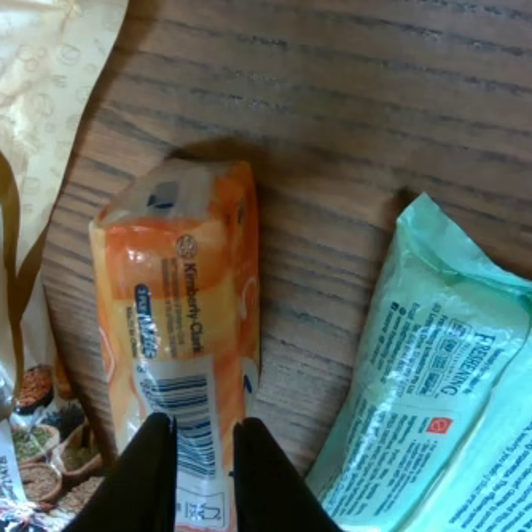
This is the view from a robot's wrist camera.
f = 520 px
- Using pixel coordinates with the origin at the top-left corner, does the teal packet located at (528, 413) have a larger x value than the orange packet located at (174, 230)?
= yes
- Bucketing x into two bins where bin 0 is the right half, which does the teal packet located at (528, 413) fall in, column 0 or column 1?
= column 0
